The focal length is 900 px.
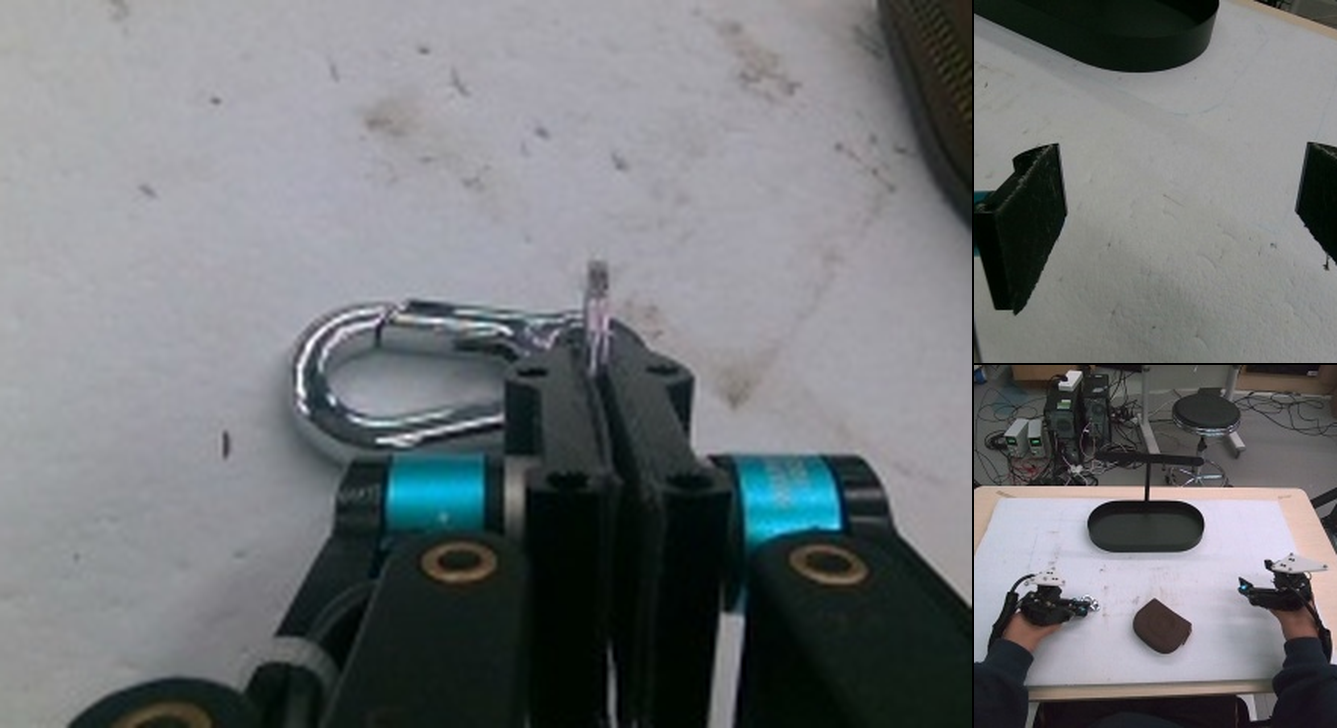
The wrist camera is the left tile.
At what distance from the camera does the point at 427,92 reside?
0.504ft

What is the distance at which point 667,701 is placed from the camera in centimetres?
7.9

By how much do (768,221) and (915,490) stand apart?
5.2 cm

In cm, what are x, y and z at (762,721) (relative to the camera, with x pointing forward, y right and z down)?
(7.2, 2.3, 3.0)

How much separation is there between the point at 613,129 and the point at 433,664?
0.119 metres

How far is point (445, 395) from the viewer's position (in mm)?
123

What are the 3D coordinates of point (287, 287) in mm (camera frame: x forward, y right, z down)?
(128, -28, -11)

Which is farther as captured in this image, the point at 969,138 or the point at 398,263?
the point at 969,138

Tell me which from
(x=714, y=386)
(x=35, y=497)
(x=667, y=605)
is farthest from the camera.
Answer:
(x=714, y=386)

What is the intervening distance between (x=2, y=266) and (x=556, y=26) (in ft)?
0.341

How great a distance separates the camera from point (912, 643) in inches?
2.42

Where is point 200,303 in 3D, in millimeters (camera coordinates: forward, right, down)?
(124, -39, -8)

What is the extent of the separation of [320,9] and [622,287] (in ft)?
0.236

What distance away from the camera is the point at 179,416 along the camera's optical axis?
4.51 inches

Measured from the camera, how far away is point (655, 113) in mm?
163

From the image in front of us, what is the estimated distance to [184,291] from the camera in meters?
0.124

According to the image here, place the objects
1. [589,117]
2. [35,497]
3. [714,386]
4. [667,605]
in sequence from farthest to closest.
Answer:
[589,117], [714,386], [35,497], [667,605]

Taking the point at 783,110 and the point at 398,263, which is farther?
the point at 783,110

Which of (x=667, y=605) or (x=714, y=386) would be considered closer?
(x=667, y=605)

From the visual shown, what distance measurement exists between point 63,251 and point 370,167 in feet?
0.151

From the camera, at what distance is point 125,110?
0.138 m

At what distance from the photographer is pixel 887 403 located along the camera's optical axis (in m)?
0.140

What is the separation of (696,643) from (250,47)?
120mm
